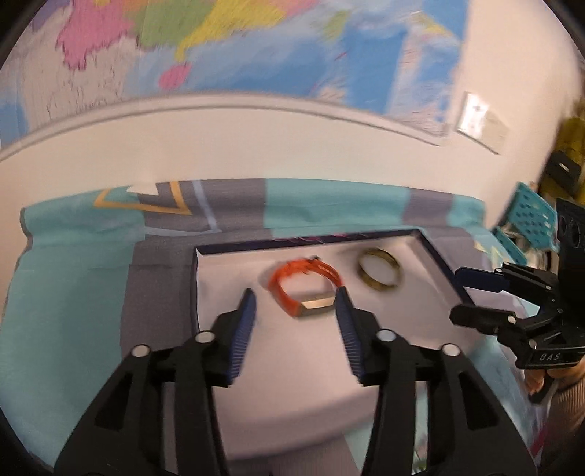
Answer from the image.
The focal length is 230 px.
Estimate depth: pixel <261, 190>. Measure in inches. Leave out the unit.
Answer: 11.1
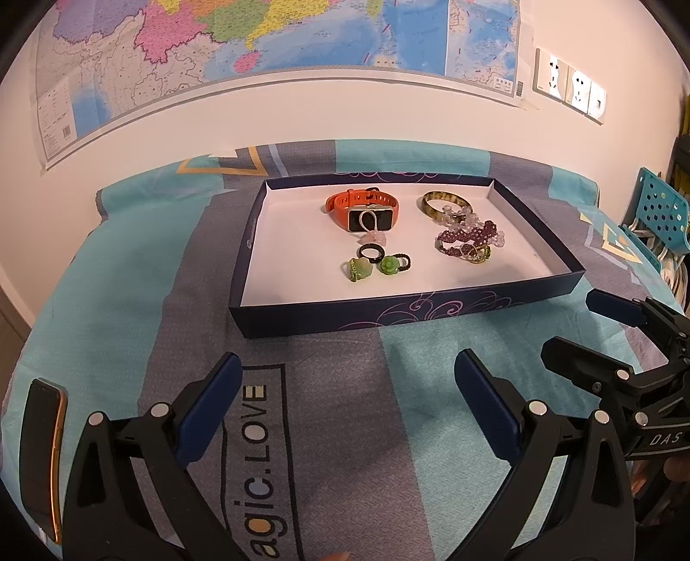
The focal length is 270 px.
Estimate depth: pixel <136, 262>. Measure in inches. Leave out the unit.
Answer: 8.7
